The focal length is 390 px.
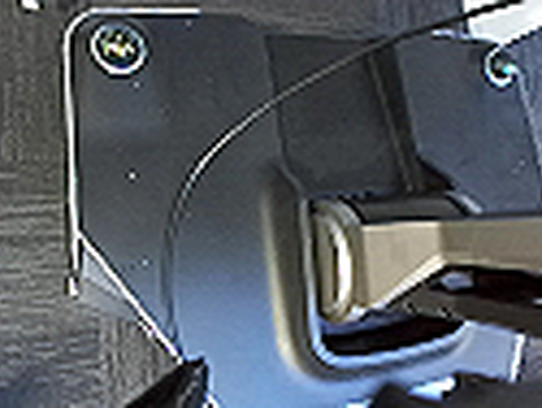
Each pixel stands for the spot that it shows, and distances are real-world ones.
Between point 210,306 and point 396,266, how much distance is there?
0.617 ft

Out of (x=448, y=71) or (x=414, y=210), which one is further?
(x=448, y=71)

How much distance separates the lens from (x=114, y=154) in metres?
0.390

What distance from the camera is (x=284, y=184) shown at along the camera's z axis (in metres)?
0.435

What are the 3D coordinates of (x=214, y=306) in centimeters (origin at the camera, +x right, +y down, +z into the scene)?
(-5.8, 10.4, 39.2)

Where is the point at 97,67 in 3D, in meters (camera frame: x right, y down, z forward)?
(-0.180, -0.142, 0.400)

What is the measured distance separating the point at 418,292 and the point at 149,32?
1.247 ft

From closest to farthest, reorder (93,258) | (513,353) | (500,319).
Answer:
(500,319), (93,258), (513,353)

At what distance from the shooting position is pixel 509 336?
51.8cm

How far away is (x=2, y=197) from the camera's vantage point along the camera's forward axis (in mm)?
598

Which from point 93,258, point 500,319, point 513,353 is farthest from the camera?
point 513,353

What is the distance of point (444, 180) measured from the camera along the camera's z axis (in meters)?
0.529

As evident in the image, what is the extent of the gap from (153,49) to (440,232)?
34.6 cm

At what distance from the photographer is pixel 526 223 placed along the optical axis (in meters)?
0.221

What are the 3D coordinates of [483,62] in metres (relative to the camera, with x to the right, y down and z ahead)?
(0.319, -0.212, 0.603)

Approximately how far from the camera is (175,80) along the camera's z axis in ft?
1.408

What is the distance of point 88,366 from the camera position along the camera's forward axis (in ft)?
2.072

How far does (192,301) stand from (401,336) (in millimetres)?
250

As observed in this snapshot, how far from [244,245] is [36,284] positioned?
0.410m

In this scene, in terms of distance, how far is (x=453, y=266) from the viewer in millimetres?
281

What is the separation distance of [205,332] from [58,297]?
1.212 feet

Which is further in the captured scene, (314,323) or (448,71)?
(448,71)

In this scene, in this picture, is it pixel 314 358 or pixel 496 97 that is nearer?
pixel 314 358
